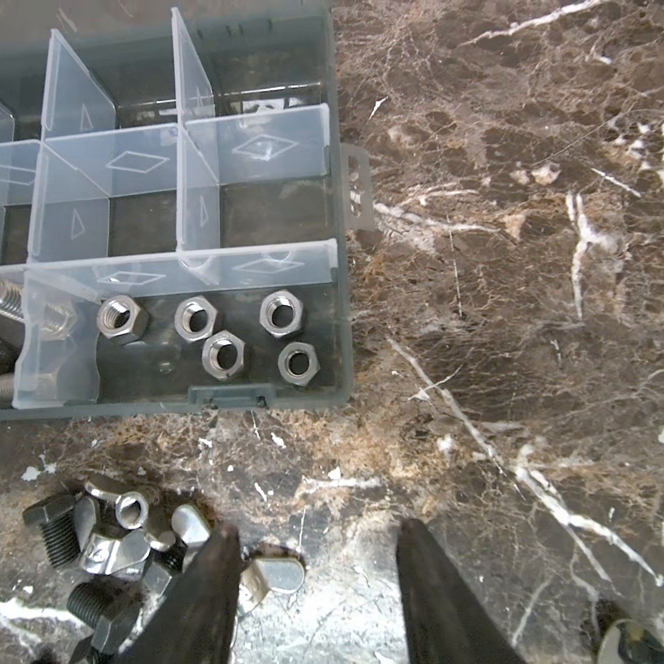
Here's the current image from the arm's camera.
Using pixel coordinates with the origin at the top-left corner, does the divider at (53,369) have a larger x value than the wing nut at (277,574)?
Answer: no
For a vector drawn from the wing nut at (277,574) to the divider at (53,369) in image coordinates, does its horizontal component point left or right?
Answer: left
